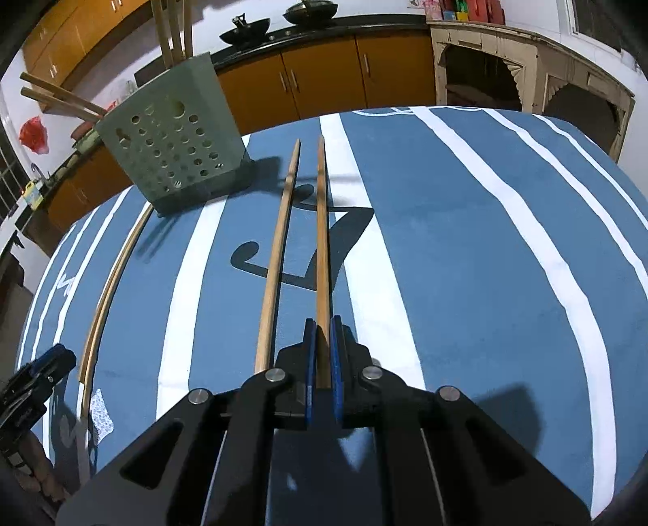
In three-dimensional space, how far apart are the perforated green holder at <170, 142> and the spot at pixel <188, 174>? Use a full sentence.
Measured point to point, the perforated green holder at <170, 142> and the spot at pixel <188, 174> are 1.6 inches apart.
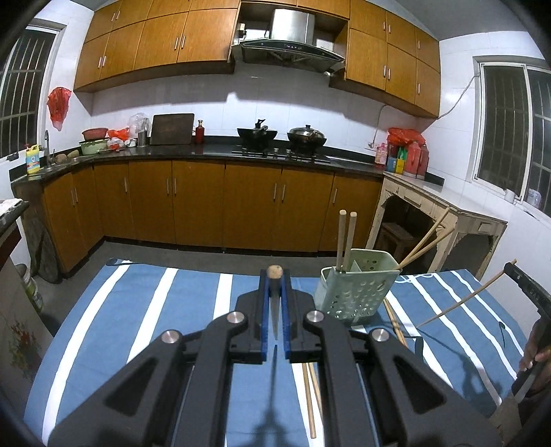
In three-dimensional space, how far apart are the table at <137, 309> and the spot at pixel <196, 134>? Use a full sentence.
Measured point to point, the table at <137, 309> and the spot at pixel <196, 134> are 67.2 inches apart.
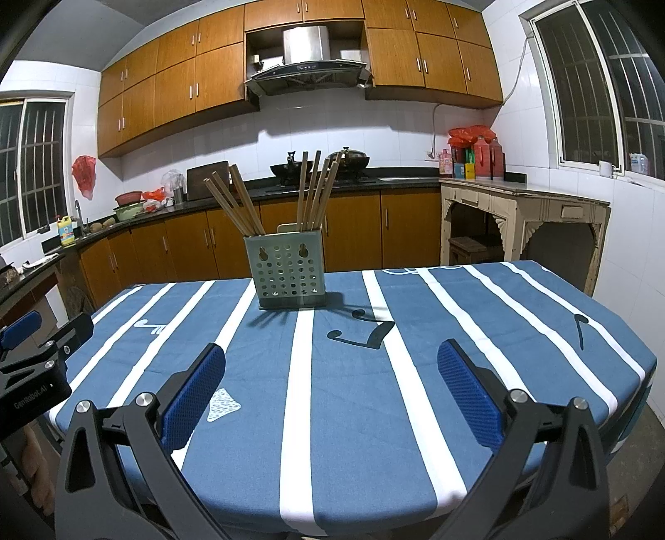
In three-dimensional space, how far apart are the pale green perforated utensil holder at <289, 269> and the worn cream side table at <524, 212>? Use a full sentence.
Measured point to point, the pale green perforated utensil holder at <289, 269> and the worn cream side table at <524, 212> are 34.6 inches apart.
